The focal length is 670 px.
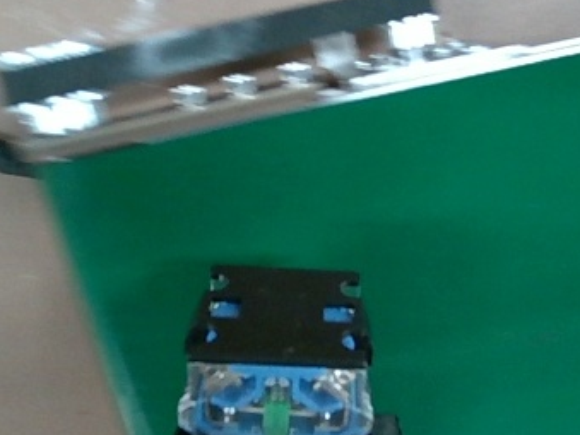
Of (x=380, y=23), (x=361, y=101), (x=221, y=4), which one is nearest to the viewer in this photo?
(x=361, y=101)

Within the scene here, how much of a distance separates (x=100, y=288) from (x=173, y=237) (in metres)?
0.026

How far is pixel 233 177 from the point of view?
0.587 ft

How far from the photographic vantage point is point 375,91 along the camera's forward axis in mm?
173

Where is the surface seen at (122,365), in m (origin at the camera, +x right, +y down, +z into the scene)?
(-0.049, 0.043, 0.197)

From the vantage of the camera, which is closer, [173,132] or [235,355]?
[235,355]

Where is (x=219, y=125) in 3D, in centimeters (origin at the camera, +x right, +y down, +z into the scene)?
(-1.8, -2.4, 17.5)

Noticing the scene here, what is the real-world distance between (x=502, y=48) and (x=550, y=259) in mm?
90

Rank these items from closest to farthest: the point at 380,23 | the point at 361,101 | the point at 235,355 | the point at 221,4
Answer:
the point at 235,355 → the point at 361,101 → the point at 380,23 → the point at 221,4

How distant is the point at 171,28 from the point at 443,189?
11.4cm

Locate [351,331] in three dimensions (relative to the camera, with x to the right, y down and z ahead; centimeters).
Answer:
(1.3, 2.5, 14.4)

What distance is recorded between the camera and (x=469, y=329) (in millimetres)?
192

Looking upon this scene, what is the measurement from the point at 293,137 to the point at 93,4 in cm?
10.0

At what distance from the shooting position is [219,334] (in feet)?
0.461

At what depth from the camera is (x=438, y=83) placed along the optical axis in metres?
0.172

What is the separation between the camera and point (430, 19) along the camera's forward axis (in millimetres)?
199

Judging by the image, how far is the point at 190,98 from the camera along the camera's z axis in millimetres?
181

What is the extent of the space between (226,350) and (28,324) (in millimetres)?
154

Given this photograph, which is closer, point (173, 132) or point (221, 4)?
point (173, 132)

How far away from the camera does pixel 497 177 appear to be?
7.07 inches

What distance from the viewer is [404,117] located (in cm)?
17.4

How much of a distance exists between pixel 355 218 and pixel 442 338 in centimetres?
4.5

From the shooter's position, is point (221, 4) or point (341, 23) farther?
point (221, 4)
